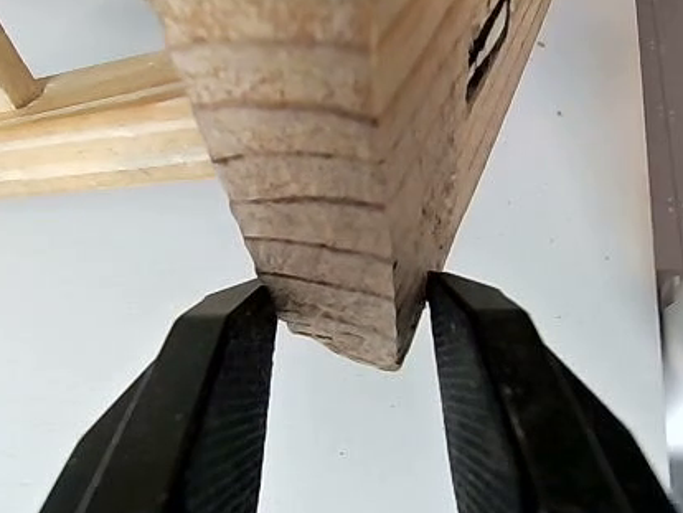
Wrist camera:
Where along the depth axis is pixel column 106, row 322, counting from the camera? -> It's about 19.9 centimetres away.
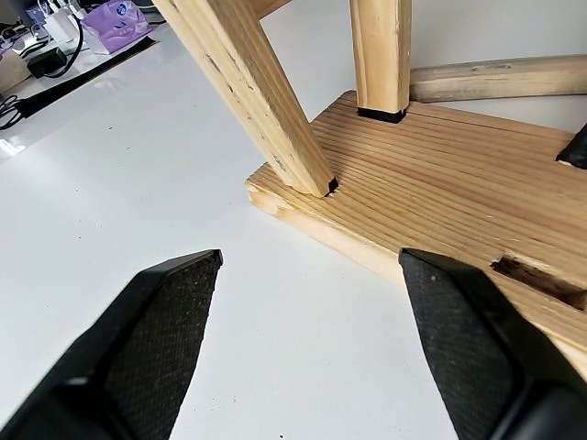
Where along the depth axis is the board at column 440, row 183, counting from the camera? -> It's about 17.2 centimetres away.
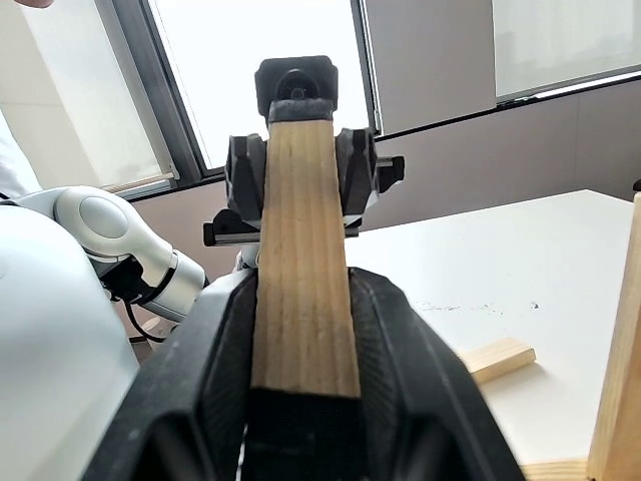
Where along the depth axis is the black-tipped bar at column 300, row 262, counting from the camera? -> It's about 10.0 centimetres away.
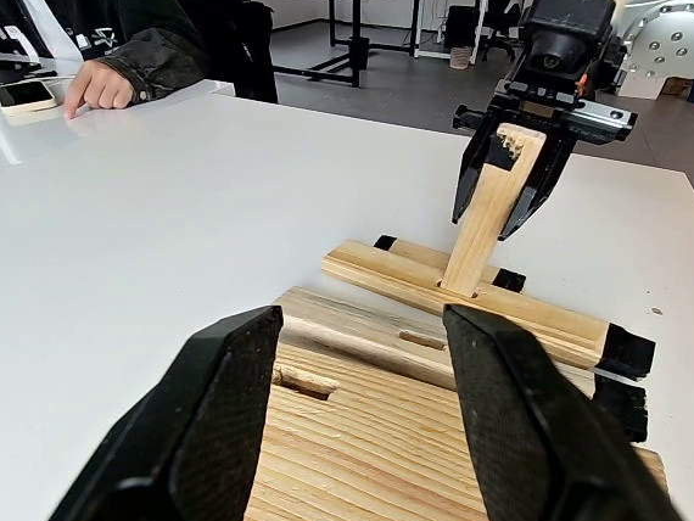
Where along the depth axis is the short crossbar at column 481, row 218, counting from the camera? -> It's about 24.4 centimetres away.
